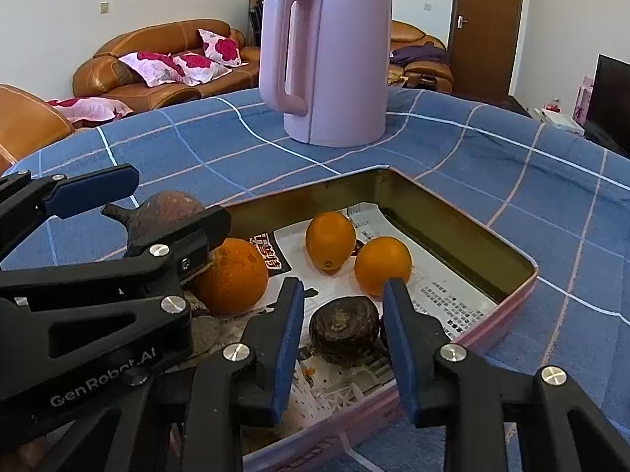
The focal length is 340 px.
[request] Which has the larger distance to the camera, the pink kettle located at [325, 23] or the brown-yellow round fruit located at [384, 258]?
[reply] The pink kettle
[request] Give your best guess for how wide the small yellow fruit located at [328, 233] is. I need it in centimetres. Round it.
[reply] Roughly 3 cm
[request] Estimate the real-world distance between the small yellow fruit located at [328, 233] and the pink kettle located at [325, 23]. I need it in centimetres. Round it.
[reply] Roughly 25 cm
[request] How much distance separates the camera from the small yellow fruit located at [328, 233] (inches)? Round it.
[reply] Roughly 9 in
